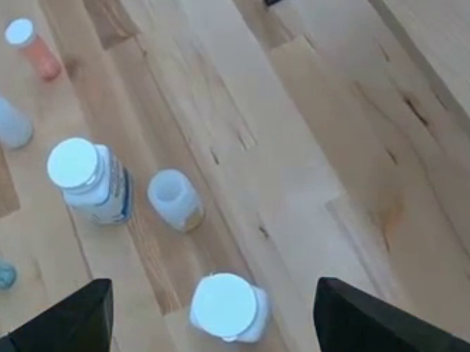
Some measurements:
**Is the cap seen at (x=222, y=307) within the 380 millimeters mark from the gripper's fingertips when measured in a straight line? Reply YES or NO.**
YES

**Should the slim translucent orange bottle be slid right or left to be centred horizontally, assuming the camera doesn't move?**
right

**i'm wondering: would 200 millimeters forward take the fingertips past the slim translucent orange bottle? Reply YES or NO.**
NO

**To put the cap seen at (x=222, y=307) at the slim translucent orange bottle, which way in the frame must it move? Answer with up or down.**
up

